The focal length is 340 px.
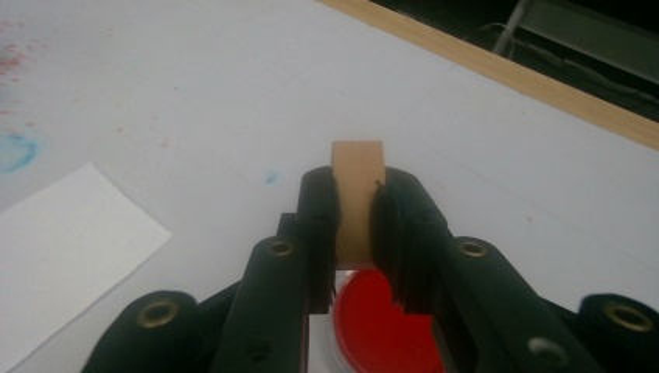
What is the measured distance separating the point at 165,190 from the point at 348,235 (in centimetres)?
20.1

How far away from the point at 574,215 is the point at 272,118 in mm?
266

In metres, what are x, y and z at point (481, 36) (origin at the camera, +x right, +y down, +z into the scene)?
(0.675, -0.664, 1.489)

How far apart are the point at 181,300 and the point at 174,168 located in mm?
224

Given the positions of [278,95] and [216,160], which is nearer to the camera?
[216,160]

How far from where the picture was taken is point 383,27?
43.8cm

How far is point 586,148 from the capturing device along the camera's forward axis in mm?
323

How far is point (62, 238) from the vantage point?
0.220 m

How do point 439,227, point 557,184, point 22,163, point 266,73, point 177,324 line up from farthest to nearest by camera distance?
point 266,73, point 557,184, point 22,163, point 439,227, point 177,324

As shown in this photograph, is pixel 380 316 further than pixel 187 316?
Yes

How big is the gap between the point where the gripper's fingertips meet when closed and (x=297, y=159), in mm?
174

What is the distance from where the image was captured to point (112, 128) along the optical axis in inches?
11.15

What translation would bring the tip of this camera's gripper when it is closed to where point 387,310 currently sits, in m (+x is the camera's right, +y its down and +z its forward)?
(0.026, 0.066, 0.086)

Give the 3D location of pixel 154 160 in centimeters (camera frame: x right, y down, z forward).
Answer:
(-13.8, -2.0, 26.6)

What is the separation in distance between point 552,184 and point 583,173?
4.0 centimetres

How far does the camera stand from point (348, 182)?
0.320 feet

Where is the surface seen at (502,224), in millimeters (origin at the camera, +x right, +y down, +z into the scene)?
(134, 30, 260)

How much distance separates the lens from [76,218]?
23.0 centimetres

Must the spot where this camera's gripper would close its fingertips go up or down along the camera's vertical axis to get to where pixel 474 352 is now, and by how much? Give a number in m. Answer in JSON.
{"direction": "down", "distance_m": 0.020}

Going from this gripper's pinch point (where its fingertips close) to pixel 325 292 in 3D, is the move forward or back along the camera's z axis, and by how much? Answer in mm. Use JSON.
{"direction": "back", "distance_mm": 35}

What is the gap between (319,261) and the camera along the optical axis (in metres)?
0.077

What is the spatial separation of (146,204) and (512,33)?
63.20 inches

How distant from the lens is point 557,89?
41.0 centimetres

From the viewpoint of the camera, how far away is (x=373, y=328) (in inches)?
7.51

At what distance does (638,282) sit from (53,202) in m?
0.418

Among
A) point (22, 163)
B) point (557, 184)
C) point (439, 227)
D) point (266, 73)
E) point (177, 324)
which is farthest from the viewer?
point (266, 73)

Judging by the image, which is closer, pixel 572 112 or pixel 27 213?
pixel 27 213
